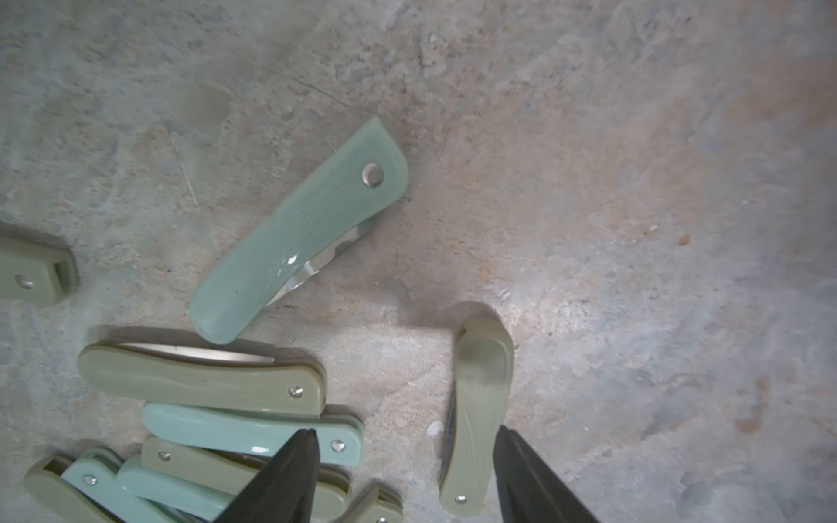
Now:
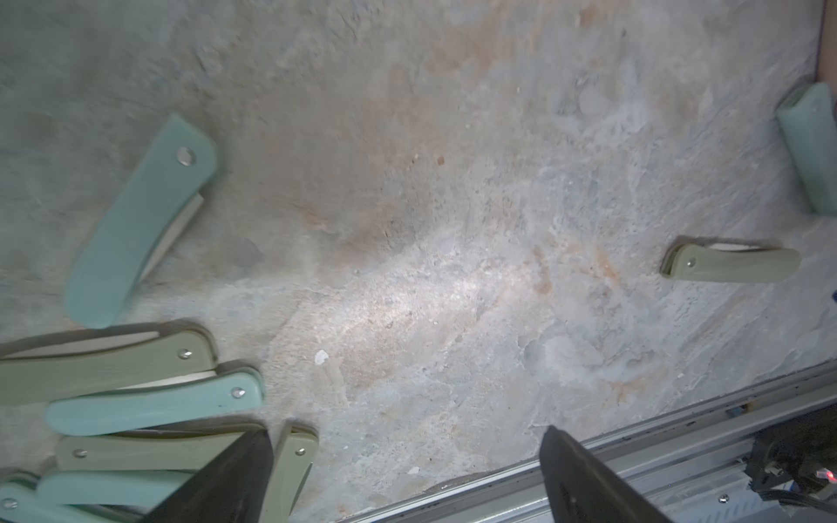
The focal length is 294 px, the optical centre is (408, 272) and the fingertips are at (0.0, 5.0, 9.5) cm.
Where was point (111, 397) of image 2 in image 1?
[209, 413]
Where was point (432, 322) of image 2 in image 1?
[582, 427]
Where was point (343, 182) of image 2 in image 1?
[542, 240]
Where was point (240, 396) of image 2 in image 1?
[339, 450]
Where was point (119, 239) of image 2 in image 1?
[266, 254]
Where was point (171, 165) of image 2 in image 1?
[351, 182]
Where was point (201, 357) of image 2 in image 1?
[312, 400]
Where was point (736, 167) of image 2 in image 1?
out of view
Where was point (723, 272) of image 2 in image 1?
out of view
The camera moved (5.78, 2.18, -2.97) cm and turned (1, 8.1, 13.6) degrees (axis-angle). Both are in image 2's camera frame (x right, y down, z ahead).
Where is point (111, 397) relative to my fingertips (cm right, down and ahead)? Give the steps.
Same point in image 1: (209, 413)
Lens distortion: small
Corrected for the turn = (209, 413) rotated by (-1, -8.1, -13.6) degrees = (186, 488)
Shift in y = 488 - 397 = 91 px
Pixels from centre = 488 - 272 = 216 px
Depth = (focal length · move down - pixels from centre · move ahead) / shift = (294 · 2.18 - 216 · (-2.97)) / 91 = (640.92 - (-641.52)) / 91 = 1282.44 / 91 = 14.1 cm
Right of the camera ≈ -14.3 cm
Down from the camera ≈ 5.6 cm
Offset = (right, down, depth) - fingertips = (-14.3, 5.6, 14.1) - (0.0, 5.0, 9.5) = (-14.3, 0.6, 4.6) cm
If I closed now, would that point be between the fingertips? no
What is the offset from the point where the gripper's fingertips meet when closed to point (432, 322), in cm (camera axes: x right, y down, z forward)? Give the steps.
Same point in image 1: (582, 427)
Lens distortion: small
Corrected for the turn = (582, 427) rotated by (-1, -8.1, -13.6) degrees = (560, 384)
Shift in x = 560 - 432 = 128 px
Pixels from centre = 560 - 408 = 152 px
Depth = (focal length · move right - pixels from centre · move ahead) / shift = (294 · 5.78 - 152 · (-2.97)) / 128 = (1699.32 - (-451.44)) / 128 = 2150.76 / 128 = 16.8 cm
Right of the camera ≈ 1.4 cm
Down from the camera ≈ 2.6 cm
Offset = (right, down, depth) - fingertips = (1.4, 2.6, 16.8) - (0.0, 5.0, 9.5) = (1.4, -2.4, 7.3) cm
If I closed now, would that point be between the fingertips? no
